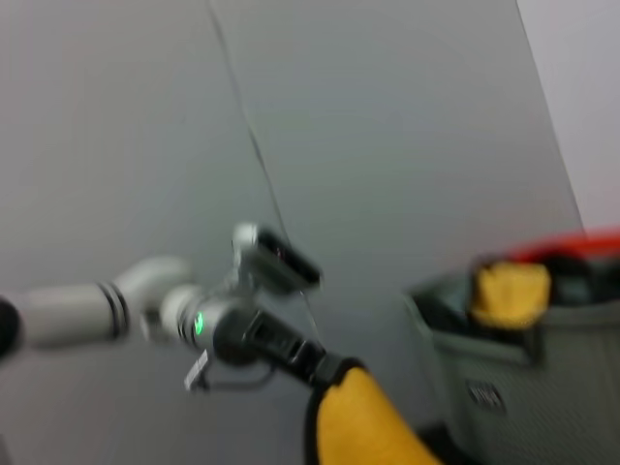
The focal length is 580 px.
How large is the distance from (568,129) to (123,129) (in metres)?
0.57

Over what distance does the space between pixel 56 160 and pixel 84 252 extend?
0.359ft

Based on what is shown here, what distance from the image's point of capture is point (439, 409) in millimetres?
752

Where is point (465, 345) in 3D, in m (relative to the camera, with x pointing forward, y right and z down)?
(0.595, 0.150, 0.113)

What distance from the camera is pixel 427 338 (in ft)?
2.21

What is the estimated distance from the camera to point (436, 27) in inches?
30.43

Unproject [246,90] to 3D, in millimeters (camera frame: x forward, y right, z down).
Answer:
(717, -85, -175)

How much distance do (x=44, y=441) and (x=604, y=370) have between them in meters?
0.57

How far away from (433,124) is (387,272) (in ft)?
0.66

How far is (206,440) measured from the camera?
0.69 m

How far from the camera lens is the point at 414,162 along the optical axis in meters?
0.76

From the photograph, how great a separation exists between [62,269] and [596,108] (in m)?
0.67

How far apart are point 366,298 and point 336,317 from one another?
45 mm

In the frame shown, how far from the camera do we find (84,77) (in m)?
0.68

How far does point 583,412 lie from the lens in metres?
0.47

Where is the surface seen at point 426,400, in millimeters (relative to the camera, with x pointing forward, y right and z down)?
(746, 139, 211)

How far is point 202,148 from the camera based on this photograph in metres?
0.70

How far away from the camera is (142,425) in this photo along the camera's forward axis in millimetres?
677
